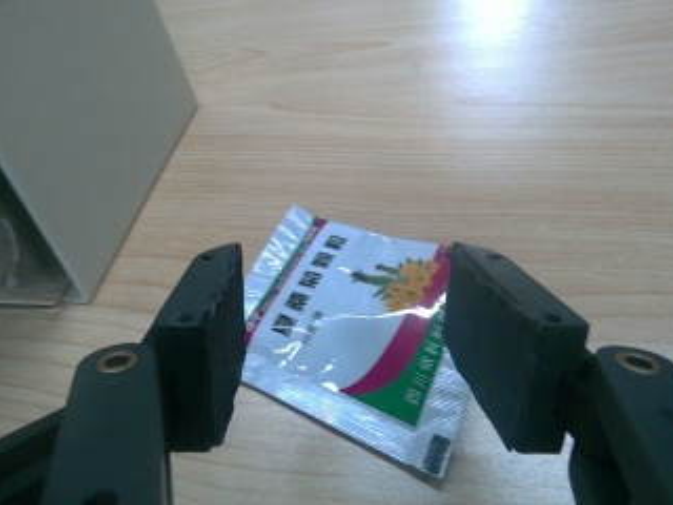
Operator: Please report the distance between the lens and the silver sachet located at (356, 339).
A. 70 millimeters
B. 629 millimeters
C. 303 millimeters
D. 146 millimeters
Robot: D
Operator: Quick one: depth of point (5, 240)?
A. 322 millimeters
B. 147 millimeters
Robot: B
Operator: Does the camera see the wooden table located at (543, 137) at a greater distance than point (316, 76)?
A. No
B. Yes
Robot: A
